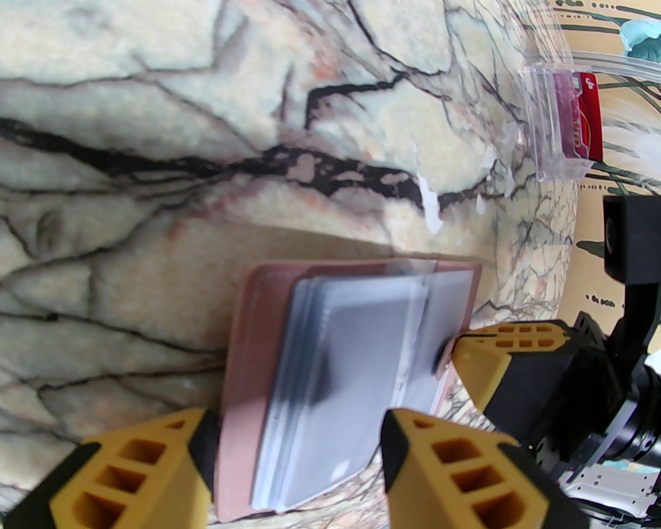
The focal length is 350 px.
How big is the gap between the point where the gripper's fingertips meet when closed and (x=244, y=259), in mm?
45

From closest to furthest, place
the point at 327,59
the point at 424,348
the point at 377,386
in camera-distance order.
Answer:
1. the point at 327,59
2. the point at 377,386
3. the point at 424,348

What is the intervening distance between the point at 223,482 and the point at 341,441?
4.6 cm

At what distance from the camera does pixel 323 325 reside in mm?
92

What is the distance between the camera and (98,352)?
7.2 centimetres

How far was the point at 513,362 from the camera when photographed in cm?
13.0

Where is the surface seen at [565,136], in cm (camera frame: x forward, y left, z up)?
(23.2, -25.1, 11.1)

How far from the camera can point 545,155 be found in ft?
0.820

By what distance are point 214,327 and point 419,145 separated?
104 millimetres

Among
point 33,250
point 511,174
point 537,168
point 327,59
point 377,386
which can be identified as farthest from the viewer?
point 537,168

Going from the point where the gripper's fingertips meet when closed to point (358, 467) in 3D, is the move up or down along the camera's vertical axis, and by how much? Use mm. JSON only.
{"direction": "down", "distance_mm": 50}

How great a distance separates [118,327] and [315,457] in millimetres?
80

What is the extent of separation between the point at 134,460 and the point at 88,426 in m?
0.019

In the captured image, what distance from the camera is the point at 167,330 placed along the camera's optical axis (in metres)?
0.083

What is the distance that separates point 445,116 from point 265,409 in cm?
14.1

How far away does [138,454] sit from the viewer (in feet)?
0.221

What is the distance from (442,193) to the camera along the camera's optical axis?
0.147m

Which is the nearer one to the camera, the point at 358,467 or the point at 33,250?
the point at 33,250

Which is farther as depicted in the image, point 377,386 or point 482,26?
point 482,26

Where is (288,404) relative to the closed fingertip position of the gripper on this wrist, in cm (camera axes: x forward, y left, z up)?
(0.2, -0.2, 0.2)

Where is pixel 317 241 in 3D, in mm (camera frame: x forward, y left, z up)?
(107, -5, 4)

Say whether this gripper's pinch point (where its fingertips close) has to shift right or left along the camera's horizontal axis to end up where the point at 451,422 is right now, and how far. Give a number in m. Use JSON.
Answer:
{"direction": "right", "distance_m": 0.044}

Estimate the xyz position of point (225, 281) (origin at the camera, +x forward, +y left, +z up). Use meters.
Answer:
(0.090, 0.020, -0.007)

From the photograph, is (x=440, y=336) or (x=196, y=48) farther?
(x=440, y=336)

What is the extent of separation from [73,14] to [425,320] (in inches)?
6.17

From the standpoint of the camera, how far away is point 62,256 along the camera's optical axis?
63mm

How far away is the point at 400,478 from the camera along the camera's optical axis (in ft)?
0.232
